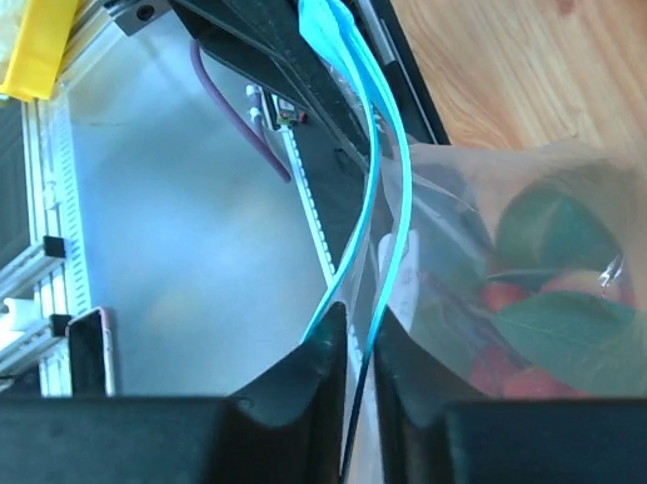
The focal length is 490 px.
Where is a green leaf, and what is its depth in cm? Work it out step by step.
Pixel: (596, 344)
Edge pixels: (568, 384), (596, 297)
Apparent size = sqrt((596 - 568)^2 + (384 - 297)^2) = 91 px
Real size ≈ 6.4 cm
Distance = focal length * real size / apparent size = 490 * 6.4 / 91 = 34.5 cm
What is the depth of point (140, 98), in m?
0.612
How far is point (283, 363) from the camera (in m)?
0.096
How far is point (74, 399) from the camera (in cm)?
3.4
